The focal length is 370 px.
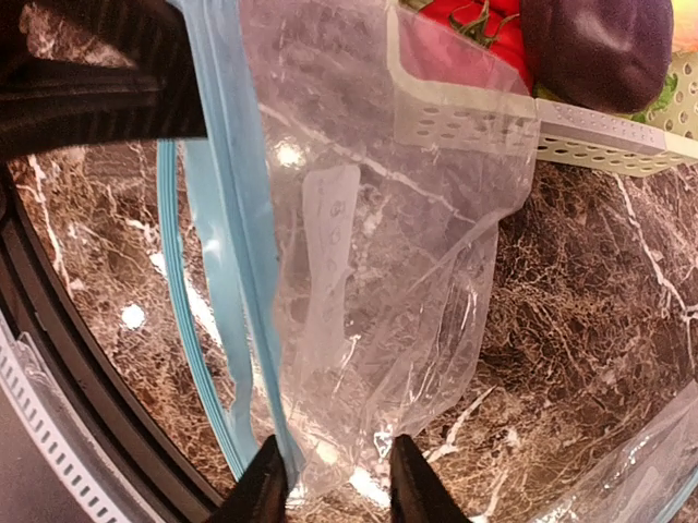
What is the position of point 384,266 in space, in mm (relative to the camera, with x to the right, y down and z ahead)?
(25, 2, 205)

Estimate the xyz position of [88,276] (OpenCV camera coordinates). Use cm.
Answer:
(-18.0, 1.0, 22.8)

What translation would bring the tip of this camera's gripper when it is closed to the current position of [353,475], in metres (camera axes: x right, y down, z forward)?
(0.009, 0.079, 0.111)

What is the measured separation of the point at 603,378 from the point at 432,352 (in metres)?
0.128

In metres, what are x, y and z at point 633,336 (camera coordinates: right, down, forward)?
(0.204, 0.051, 0.200)

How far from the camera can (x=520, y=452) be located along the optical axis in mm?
199

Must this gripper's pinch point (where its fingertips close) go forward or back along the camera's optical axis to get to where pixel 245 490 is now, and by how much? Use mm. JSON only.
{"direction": "back", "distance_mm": 28}

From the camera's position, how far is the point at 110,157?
0.236 meters

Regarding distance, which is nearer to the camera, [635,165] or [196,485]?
[635,165]

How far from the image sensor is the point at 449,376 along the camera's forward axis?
8.13 inches

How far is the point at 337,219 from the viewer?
0.683 ft

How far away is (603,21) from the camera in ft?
0.303

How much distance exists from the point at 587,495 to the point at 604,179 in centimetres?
22.6

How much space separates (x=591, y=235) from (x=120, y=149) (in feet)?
1.104

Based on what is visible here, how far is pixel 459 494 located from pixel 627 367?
144 mm

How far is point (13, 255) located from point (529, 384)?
1.330 ft

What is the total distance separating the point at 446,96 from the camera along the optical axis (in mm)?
137

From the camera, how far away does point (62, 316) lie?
227 millimetres

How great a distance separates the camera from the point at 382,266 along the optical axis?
20.5 cm

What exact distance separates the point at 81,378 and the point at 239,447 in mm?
131

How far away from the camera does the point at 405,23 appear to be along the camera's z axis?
0.152m

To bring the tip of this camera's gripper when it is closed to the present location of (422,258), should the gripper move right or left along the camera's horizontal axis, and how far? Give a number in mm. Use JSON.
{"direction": "right", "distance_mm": 46}

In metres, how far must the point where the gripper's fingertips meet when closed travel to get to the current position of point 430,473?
0.030
